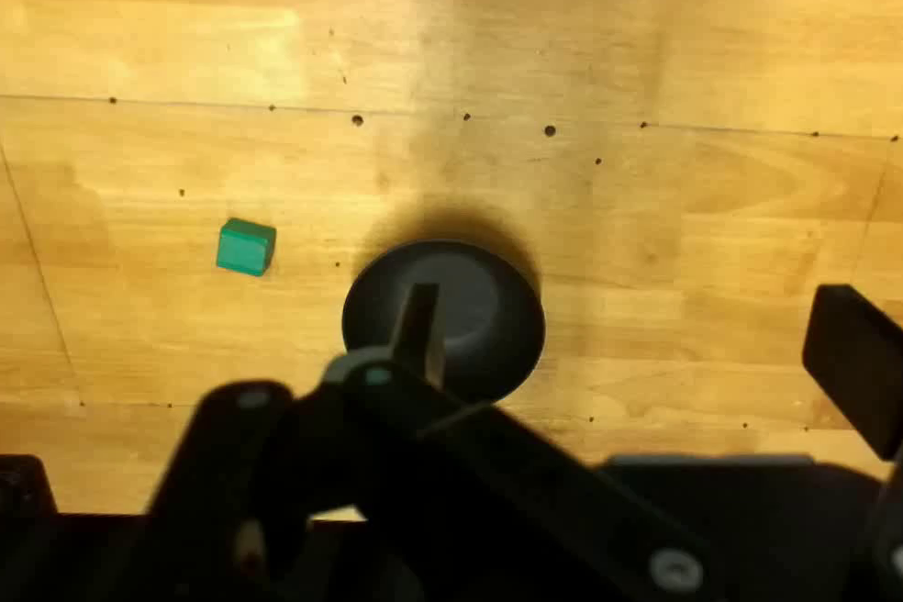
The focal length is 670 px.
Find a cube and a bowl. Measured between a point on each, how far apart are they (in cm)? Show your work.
Cube: pixel (245, 246), depth: about 47.4 cm
Bowl: pixel (505, 330), depth: about 50.9 cm
Gap across the image: about 19.3 cm
Depth gap = 50.9 - 47.4 = 3.5 cm
Total distance = sqrt(gap across the image^2 + depth gap^2) = sqrt(19.3^2 + 3.5^2) = 19.6 cm
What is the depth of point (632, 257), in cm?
50.0
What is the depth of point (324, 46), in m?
0.430
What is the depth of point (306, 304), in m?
0.515
